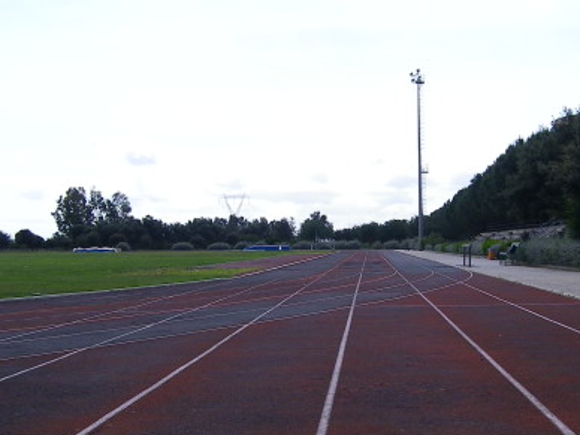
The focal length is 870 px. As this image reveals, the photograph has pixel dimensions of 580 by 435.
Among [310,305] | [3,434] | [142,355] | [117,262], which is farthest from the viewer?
[117,262]

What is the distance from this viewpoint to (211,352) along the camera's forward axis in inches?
539

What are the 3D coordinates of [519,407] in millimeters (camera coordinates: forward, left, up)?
(8705, -2354, -1948)

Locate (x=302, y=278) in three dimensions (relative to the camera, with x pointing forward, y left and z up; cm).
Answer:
(3803, -56, -269)

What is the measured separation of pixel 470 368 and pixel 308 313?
31.0 feet

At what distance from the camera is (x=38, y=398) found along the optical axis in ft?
32.9

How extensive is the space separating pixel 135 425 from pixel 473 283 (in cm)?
2522

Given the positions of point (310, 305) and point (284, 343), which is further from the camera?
point (310, 305)

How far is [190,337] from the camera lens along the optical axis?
15.9 meters

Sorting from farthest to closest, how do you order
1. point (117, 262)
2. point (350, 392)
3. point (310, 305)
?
1. point (117, 262)
2. point (310, 305)
3. point (350, 392)

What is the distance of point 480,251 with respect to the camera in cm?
7275

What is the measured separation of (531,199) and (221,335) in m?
49.8

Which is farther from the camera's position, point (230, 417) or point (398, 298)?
point (398, 298)

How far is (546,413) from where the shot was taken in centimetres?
839

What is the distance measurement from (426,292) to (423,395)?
18.3 m

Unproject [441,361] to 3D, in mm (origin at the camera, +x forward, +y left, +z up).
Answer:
(12038, -2131, -2017)

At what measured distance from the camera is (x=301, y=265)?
57.8m

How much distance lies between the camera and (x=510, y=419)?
8.15 m

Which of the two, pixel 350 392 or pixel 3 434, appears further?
pixel 350 392

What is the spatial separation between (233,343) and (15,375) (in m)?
4.12

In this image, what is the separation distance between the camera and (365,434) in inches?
302

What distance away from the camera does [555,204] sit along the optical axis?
59.3 m

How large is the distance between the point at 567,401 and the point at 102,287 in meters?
24.0
